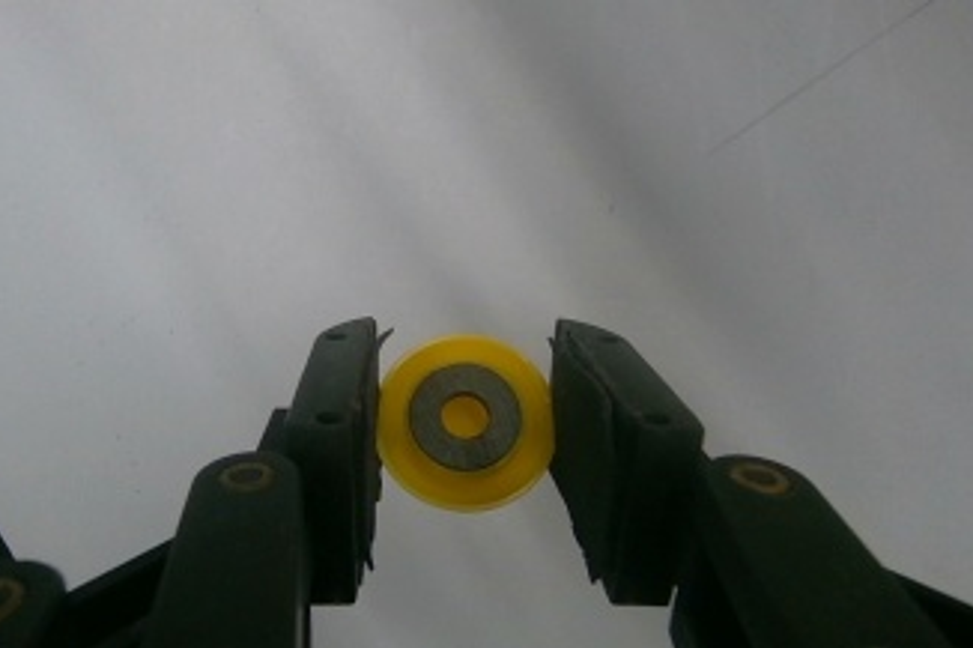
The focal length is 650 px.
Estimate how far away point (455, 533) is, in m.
0.166
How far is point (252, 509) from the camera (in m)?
0.068
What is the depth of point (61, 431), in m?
0.172
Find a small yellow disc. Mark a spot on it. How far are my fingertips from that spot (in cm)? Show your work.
Where the fingertips would meet: pixel (464, 408), depth ≈ 11.2 cm
Small yellow disc: pixel (464, 431), depth ≈ 9.5 cm
Ahead = object depth − fingertip depth = 9.5 − 11.2 = -1.7 cm
Right of the fingertips ≈ -0.1 cm
Down from the fingertips ≈ 0.2 cm
Distance = √(ahead² + right² + down²) = √((-1.7)² + (-0.1)² + 0.2²) = 1.7 cm
